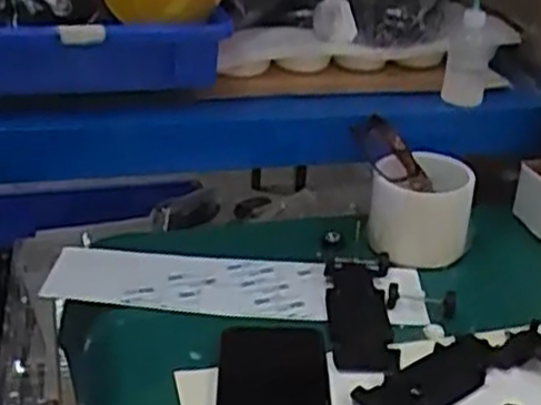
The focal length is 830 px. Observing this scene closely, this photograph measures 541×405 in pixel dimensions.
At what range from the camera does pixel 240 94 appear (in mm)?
737

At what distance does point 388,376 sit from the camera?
568 mm

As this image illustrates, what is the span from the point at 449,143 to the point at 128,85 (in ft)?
0.951

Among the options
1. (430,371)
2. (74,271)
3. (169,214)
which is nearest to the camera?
(430,371)

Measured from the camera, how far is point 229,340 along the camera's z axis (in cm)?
60.3

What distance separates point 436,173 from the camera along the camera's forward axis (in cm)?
69.6

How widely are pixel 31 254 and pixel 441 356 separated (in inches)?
24.37

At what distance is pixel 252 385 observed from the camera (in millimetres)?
601

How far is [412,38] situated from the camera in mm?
798

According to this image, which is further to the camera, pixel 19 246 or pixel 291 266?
pixel 19 246

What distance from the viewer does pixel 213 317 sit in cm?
62.8

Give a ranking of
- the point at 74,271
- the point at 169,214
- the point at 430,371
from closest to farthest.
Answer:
the point at 430,371, the point at 74,271, the point at 169,214

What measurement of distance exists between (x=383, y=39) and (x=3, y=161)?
0.360 m

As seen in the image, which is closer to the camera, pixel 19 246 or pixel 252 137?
pixel 252 137

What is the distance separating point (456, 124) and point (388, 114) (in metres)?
0.065

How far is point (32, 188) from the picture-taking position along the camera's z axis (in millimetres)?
1633

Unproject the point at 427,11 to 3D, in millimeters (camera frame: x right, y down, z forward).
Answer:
(153, -187, 802)

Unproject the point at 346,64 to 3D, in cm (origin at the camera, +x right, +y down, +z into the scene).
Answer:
(7.1, -13.0, 78.1)

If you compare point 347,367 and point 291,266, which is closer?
point 347,367

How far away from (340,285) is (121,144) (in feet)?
0.706

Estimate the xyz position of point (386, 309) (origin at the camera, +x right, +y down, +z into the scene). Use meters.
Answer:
(0.090, 0.083, 0.640)

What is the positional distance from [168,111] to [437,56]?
27.6 cm

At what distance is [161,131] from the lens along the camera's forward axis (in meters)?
0.706
